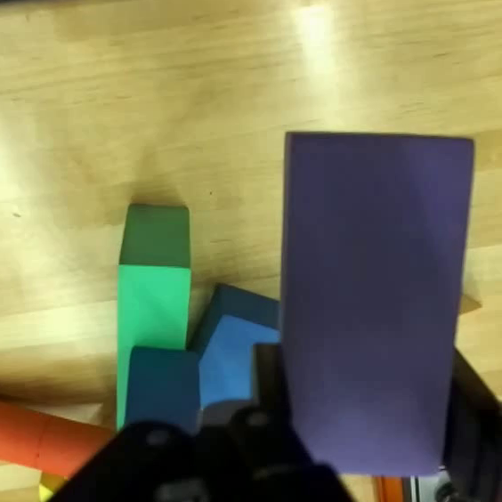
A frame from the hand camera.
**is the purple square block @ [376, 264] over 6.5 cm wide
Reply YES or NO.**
NO

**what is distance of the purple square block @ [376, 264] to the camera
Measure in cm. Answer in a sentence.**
Seen from the camera, the purple square block @ [376, 264] lies at a depth of 13.6 cm.

